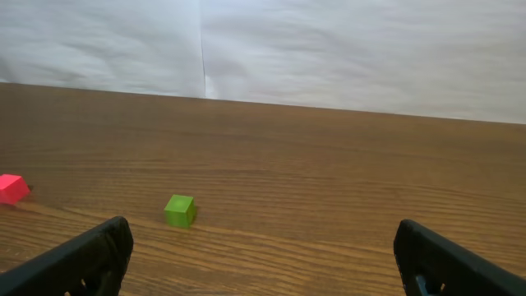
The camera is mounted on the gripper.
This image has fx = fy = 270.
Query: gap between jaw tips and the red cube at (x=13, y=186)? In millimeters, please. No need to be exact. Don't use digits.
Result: Four hundred three millimetres.
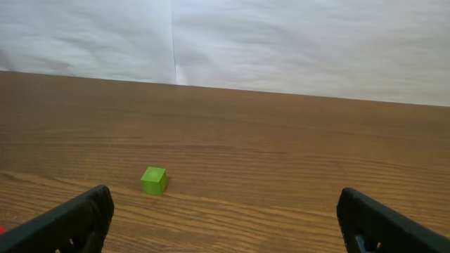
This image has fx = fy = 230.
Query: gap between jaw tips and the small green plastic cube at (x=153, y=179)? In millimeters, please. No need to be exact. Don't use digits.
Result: Two hundred twenty-eight millimetres.
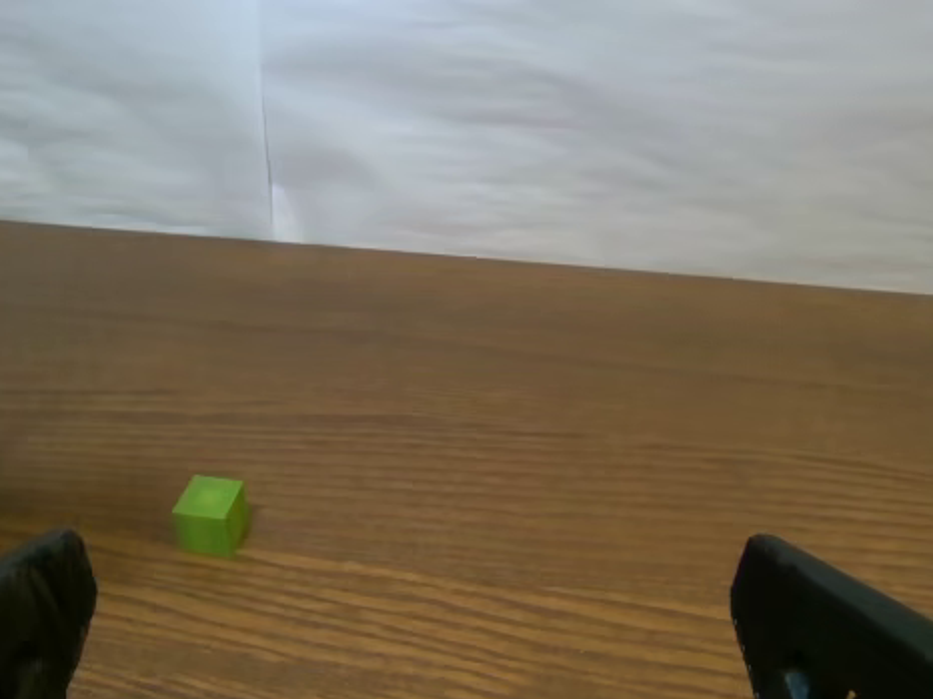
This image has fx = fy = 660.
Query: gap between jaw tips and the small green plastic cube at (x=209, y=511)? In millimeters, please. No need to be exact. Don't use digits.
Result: Two hundred twenty-nine millimetres.
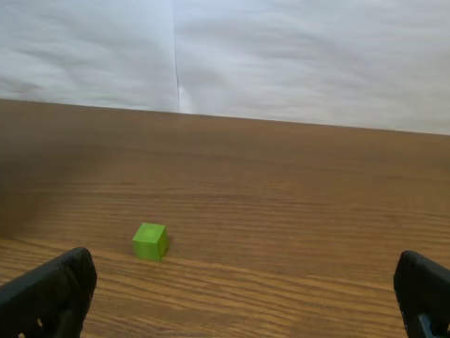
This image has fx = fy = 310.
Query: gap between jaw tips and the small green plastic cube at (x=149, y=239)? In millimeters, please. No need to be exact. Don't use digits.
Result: Two hundred twenty-eight millimetres.
